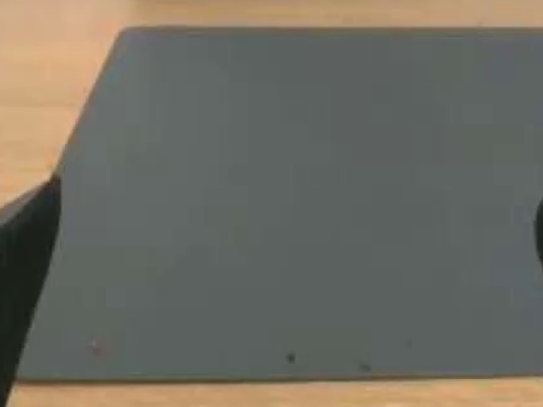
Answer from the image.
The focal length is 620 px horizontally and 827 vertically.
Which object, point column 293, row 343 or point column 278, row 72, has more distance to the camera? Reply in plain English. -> Looks like point column 278, row 72.
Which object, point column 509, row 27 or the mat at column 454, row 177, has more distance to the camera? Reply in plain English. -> Looks like point column 509, row 27.
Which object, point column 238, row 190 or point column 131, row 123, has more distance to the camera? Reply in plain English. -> Looks like point column 131, row 123.
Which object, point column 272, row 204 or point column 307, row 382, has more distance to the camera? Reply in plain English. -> Looks like point column 272, row 204.
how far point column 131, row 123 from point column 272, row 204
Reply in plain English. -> I get 12.7 cm.
